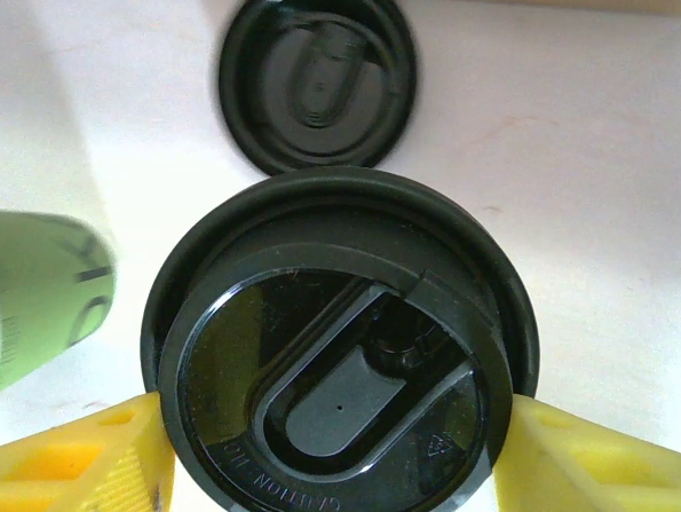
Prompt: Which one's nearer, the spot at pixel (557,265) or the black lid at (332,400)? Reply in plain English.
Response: Depth-wise, of the spot at pixel (557,265) and the black lid at (332,400), the nearer is the black lid at (332,400).

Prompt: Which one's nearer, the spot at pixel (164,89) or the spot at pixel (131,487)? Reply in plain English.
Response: Depth-wise, of the spot at pixel (164,89) and the spot at pixel (131,487), the nearer is the spot at pixel (131,487).

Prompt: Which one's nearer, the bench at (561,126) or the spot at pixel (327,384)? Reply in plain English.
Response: Depth-wise, of the bench at (561,126) and the spot at pixel (327,384), the nearer is the spot at pixel (327,384).

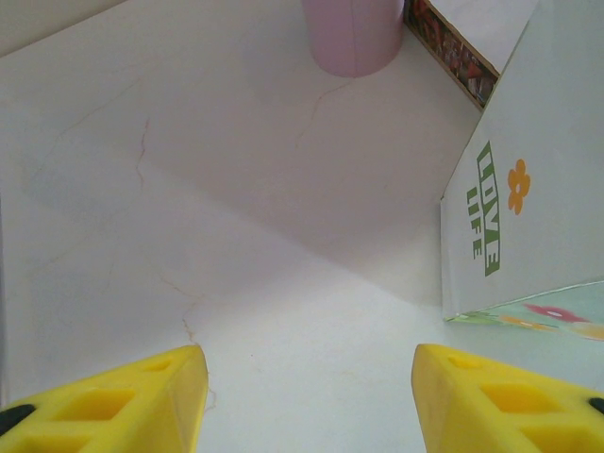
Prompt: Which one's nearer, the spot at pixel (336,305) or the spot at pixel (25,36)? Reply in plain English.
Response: Depth-wise, of the spot at pixel (336,305) and the spot at pixel (25,36), the nearer is the spot at pixel (336,305).

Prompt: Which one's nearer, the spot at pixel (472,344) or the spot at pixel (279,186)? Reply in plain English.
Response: Depth-wise, of the spot at pixel (472,344) and the spot at pixel (279,186), the nearer is the spot at pixel (472,344).

